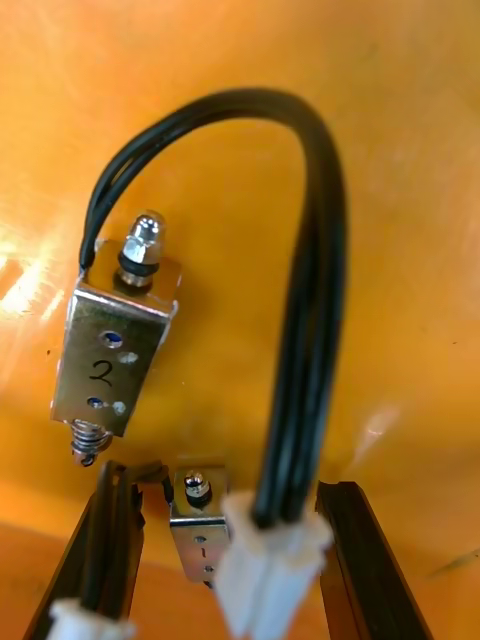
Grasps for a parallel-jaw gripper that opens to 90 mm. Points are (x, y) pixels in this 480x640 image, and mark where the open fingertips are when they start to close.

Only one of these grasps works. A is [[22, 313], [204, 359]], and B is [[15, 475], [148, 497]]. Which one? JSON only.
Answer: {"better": "A", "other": "misses"}

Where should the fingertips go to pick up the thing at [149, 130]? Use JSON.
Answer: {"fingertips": [[10, 305], [218, 356]]}

